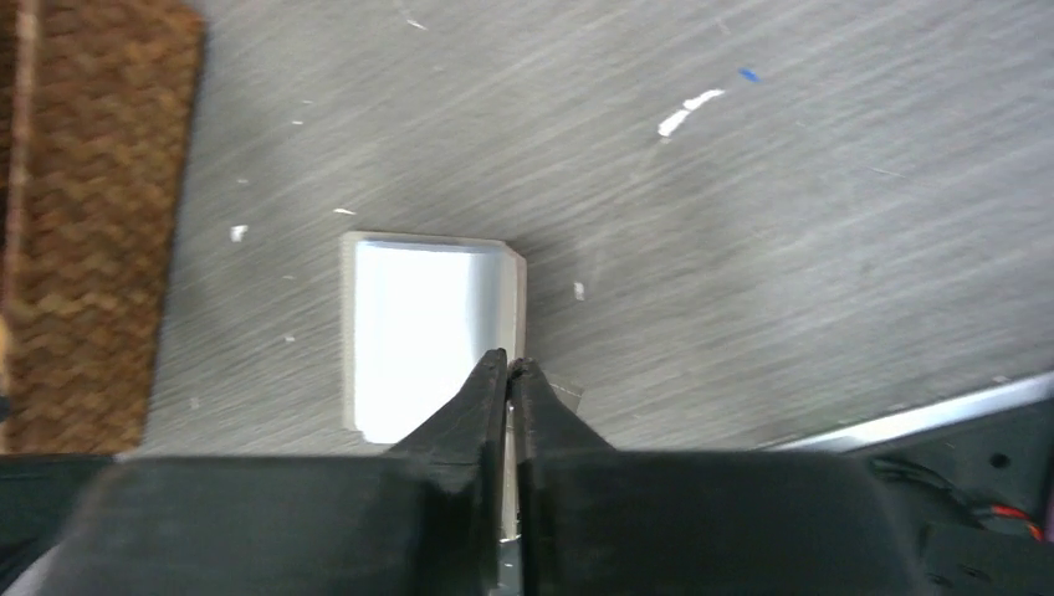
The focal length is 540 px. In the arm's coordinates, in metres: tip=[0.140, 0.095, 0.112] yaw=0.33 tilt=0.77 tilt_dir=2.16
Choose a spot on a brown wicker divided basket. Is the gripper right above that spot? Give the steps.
Brown wicker divided basket: pixel (97, 114)
Going straight down, the gripper lands at: (568, 312)
Error right in the picture ~ -0.197 m
Error up in the picture ~ 0.088 m
Picture right, in the arm's axes = (cos(yaw), sin(yaw)) = (cos(0.33), sin(0.33)) = (0.946, 0.324)
Picture up, in the arm's axes = (-sin(yaw), cos(yaw)) = (-0.324, 0.946)
Move = error right * picture right + error up * picture up = -0.197 * (0.946, 0.324) + 0.088 * (-0.324, 0.946) = (-0.215, 0.019) m
Goal = tip + move = (0.140, 0.095) + (-0.215, 0.019) = (-0.075, 0.114) m
Length of the move = sqrt((-0.215)**2 + 0.019**2) = 0.216 m
Lined up (within 0.02 m)? 0.216 >= 0.02, so no
